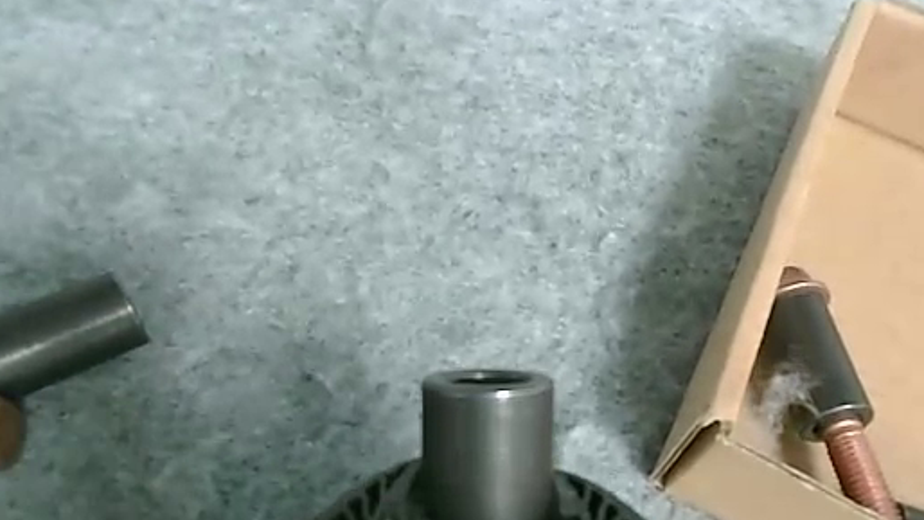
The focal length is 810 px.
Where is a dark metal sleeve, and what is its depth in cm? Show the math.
Pixel: (54, 337)
Edges: (33, 303), (64, 376)
Size in pixels = √((64 − 33)² + (376 − 303)²) = 79 px
Real size ≈ 1.6 cm
Distance = focal length × real size ÷ size in pixels = 810 × 1.6 ÷ 79 = 16.4 cm
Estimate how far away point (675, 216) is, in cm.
23.1
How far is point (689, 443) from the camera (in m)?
0.169
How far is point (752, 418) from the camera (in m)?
0.201
